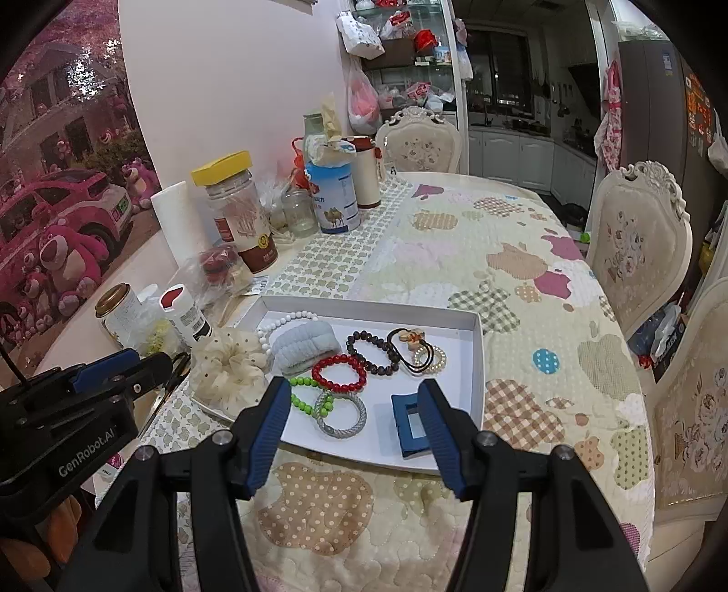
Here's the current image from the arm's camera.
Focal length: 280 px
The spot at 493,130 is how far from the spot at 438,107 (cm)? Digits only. 174.6
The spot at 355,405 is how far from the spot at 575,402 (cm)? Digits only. 27.7
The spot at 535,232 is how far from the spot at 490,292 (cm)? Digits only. 28.2
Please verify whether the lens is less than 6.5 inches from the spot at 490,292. no
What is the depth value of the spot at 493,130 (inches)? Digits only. 91.2
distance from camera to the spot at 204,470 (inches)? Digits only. 2.5
